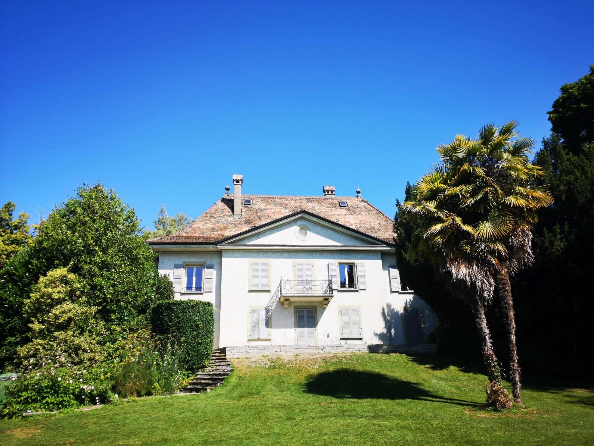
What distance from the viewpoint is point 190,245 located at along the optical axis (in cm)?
2110

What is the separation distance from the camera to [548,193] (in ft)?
41.5

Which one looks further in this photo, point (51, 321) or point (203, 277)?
point (203, 277)

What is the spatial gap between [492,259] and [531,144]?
418 cm

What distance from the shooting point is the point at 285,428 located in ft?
33.0

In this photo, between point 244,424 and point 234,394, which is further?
point 234,394

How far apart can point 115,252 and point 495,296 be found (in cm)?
1659

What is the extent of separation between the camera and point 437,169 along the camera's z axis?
1373 centimetres

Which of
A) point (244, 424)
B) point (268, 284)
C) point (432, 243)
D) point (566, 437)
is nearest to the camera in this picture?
point (566, 437)

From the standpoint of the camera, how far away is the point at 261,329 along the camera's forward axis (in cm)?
2029

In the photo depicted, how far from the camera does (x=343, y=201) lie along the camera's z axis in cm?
2733

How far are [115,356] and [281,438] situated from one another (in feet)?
27.2

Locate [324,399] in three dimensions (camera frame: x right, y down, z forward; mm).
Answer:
(932, 5979, 12964)

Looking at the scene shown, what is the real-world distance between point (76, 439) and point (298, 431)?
17.7 ft

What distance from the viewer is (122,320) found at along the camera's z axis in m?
16.8

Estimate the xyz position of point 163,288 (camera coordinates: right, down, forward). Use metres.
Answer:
(-6.87, 3.39, 19.72)

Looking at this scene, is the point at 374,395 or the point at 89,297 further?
the point at 89,297

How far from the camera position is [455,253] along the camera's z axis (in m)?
12.4

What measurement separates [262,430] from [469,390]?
8.33m

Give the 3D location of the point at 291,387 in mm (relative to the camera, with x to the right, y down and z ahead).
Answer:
(-195, 6307, 14652)

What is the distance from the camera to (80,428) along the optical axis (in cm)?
1005

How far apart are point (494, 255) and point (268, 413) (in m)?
8.57

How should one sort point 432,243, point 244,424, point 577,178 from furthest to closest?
1. point 577,178
2. point 432,243
3. point 244,424
